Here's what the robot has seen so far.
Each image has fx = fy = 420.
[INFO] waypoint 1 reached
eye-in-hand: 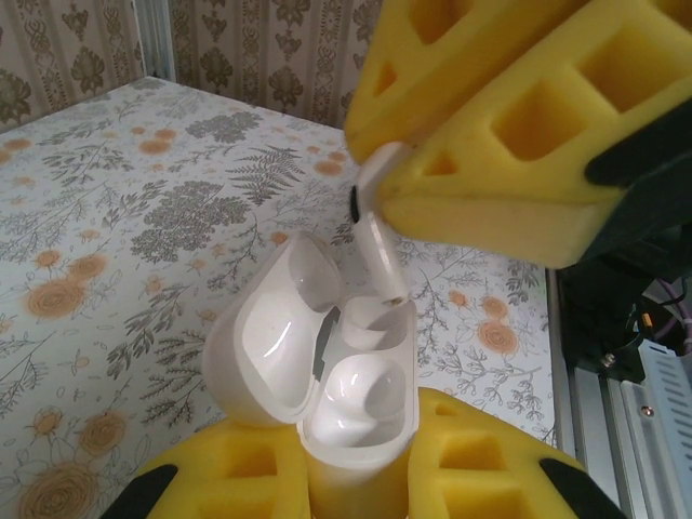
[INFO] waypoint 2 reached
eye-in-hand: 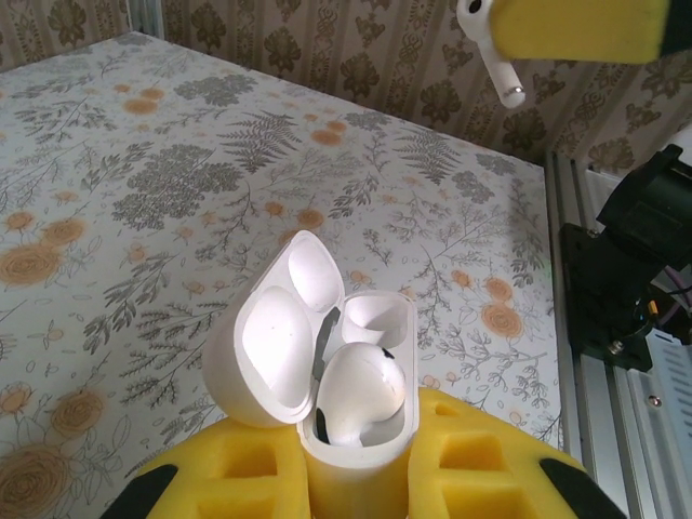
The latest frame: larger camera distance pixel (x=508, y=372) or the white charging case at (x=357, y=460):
pixel (x=508, y=372)
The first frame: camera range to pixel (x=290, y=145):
64 centimeters
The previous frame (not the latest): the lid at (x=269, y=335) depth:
8 centimeters
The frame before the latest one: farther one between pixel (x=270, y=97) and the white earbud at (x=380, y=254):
pixel (x=270, y=97)
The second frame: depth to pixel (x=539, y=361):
36 centimeters
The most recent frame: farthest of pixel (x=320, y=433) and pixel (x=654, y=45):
pixel (x=654, y=45)
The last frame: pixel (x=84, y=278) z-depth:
33 centimeters
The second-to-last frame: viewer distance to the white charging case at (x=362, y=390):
8 centimeters
